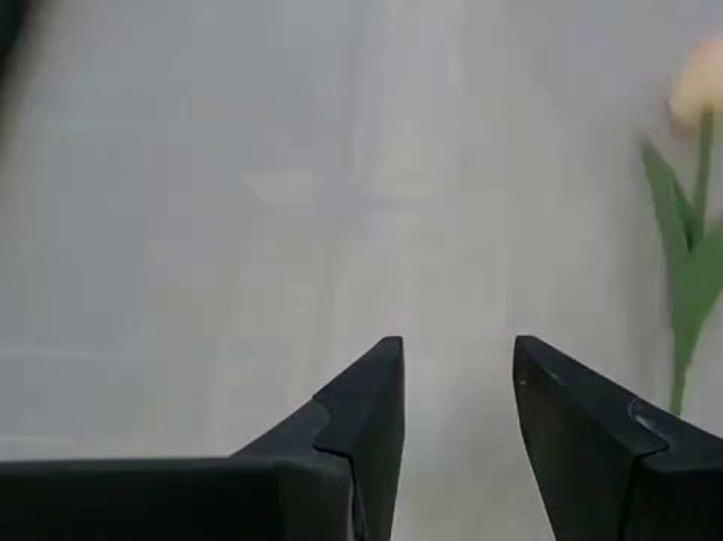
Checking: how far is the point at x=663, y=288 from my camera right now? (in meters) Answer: 0.206 meters
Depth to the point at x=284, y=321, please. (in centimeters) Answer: 23.4 centimeters
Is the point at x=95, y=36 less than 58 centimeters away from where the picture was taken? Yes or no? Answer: yes
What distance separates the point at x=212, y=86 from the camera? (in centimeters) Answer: 28.9 centimeters
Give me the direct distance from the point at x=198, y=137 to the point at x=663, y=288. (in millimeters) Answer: 249 millimeters
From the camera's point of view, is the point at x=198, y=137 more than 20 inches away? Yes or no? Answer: no
